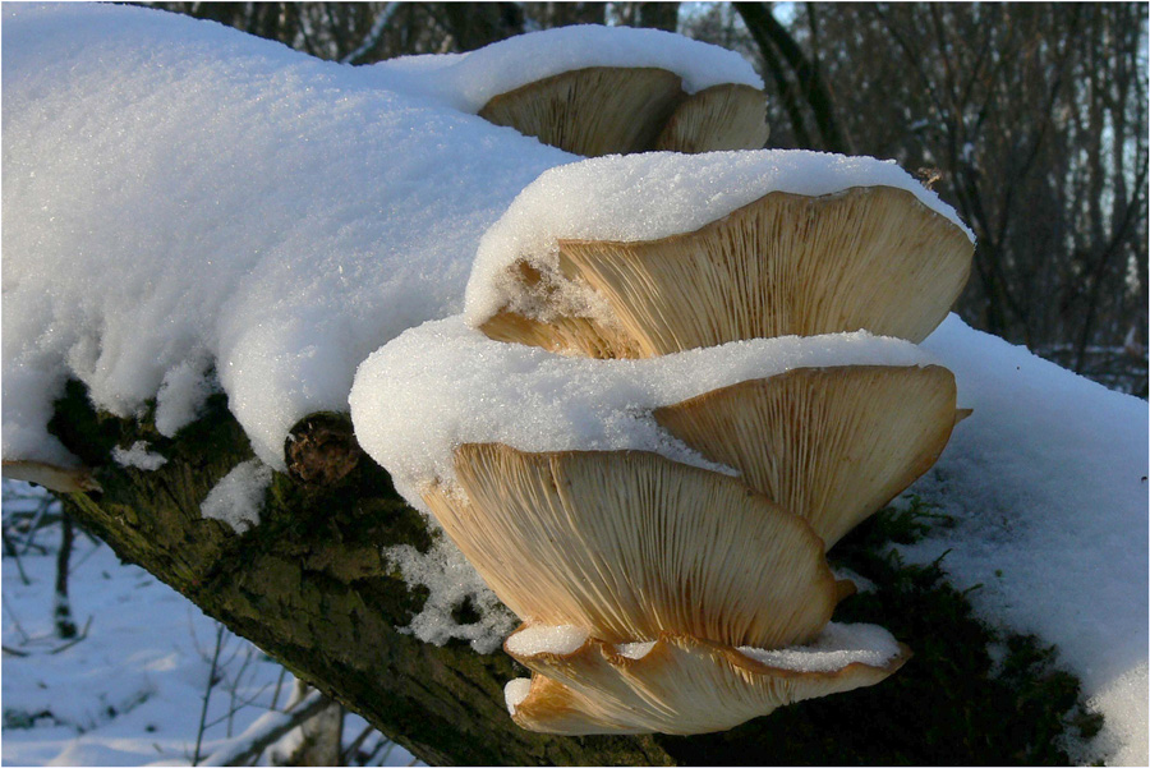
How far is the cluster of mushrooms at (796, 437) away from the surface at (316, 473)? Roughly is fine. Approximately 16 cm.
The oyster mushroom at (824, 435) is it farther from camera than the surface at (316, 473)? (yes/no) No.
Work out how far the oyster mushroom at (824, 435) is from the surface at (132, 373). Roughly is fine. Approximately 26 cm.
If you measured from the camera, would the surface at (337, 233) or the cluster of mushrooms at (796, 437) be closer? The cluster of mushrooms at (796, 437).
How far back from the lens is the surface at (1068, 552)? Roughly is fine. Approximately 35 cm.
Give me the range from the camera to the surface at (132, 373). Roughly is fine. Approximately 42 cm.
